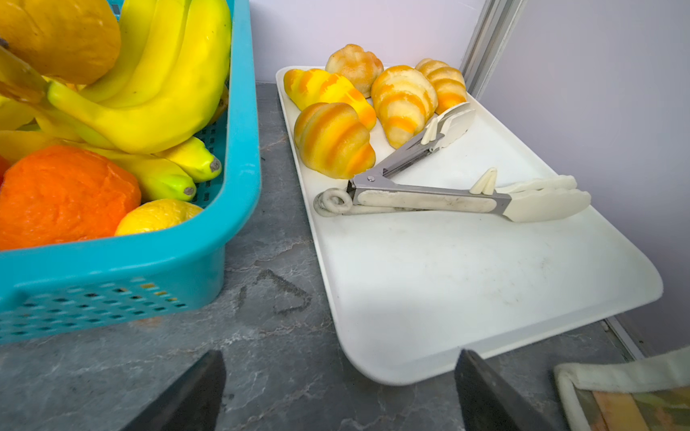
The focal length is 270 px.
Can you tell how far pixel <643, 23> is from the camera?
24.2 cm.

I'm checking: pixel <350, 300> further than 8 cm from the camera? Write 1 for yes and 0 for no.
1

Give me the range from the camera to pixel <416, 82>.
31.8 cm.

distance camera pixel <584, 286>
21.7 cm.

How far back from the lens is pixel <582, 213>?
26.3 cm.

